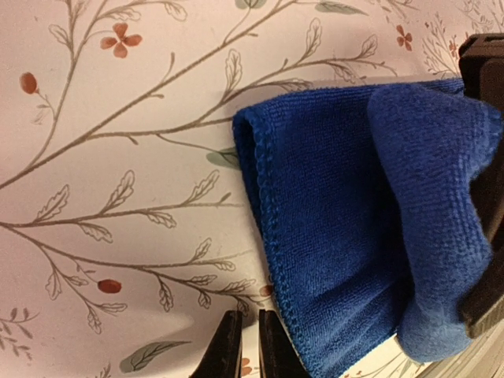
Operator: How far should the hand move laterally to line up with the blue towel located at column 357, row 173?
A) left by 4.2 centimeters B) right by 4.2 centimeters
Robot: B
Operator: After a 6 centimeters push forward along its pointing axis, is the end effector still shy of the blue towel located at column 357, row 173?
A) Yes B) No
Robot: B
